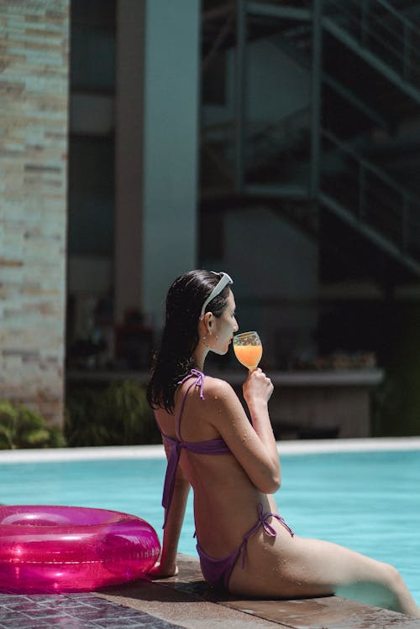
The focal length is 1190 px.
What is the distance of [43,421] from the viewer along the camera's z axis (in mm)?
12094

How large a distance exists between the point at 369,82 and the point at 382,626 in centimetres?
1203

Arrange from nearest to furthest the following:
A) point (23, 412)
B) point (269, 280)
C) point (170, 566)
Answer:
point (170, 566)
point (23, 412)
point (269, 280)

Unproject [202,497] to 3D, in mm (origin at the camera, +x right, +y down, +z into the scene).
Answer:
(-27, 632, 4094)

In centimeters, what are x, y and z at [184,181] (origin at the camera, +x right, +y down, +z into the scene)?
(-30, -157, 1402)

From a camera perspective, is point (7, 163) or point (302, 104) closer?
point (7, 163)

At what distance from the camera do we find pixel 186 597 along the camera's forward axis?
4180mm

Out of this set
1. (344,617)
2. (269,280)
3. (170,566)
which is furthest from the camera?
(269,280)

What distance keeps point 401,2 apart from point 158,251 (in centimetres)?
452

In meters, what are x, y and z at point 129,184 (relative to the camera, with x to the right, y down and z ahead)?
(-0.93, -1.50, 13.80)

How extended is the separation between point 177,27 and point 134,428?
472 cm

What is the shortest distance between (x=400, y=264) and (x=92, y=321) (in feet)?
13.8

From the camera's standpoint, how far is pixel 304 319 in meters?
14.5

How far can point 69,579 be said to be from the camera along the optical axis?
438cm

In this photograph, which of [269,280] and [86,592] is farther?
[269,280]

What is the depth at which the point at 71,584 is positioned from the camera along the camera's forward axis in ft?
14.4

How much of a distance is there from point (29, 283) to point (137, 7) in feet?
11.9

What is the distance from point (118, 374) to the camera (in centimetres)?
1331

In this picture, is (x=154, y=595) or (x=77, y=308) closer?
(x=154, y=595)

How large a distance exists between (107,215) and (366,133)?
3.57 m

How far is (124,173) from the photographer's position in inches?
542

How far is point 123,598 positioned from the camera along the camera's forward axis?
4.20 metres

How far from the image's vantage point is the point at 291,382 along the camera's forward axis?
556 inches
